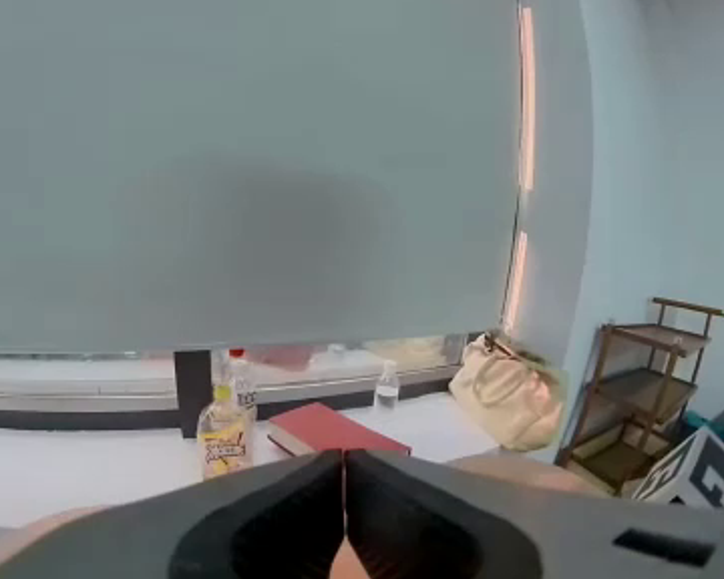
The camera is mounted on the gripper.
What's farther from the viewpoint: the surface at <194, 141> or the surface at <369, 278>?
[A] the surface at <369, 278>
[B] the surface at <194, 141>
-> [A] the surface at <369, 278>
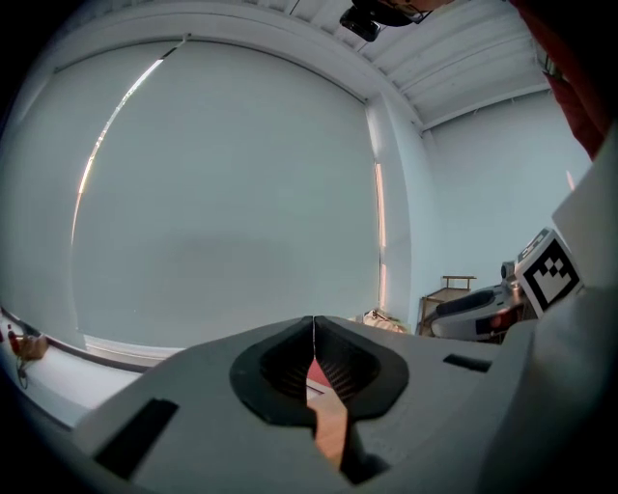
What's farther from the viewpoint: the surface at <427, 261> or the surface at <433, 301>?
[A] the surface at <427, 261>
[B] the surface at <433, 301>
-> [A] the surface at <427, 261>
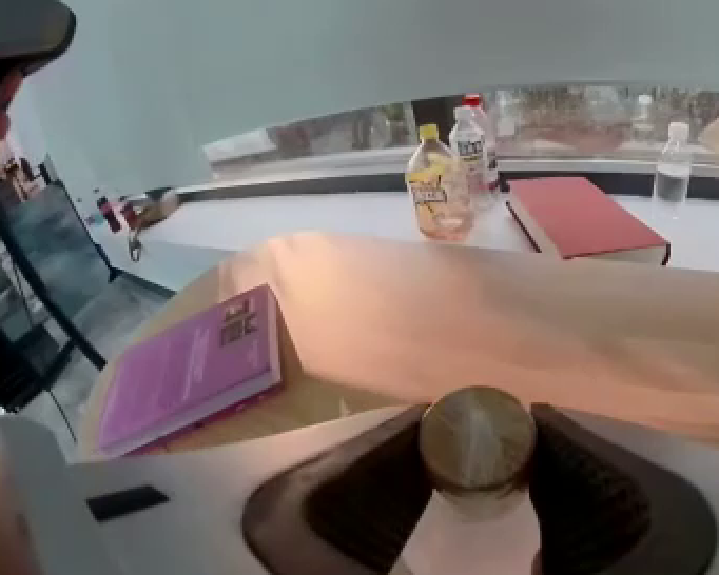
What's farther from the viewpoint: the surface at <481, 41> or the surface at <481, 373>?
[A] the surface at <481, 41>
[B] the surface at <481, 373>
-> [A] the surface at <481, 41>
